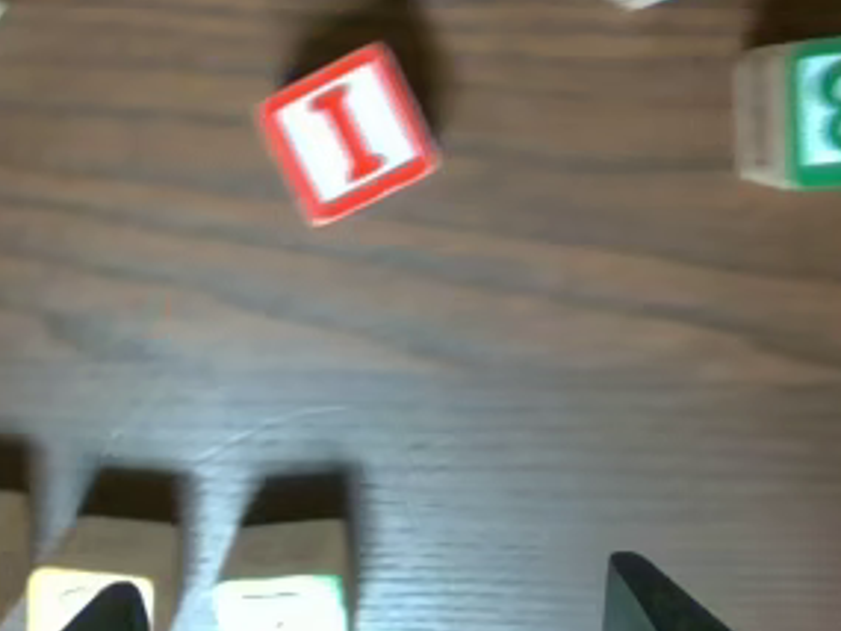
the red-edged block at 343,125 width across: 1.3 inches
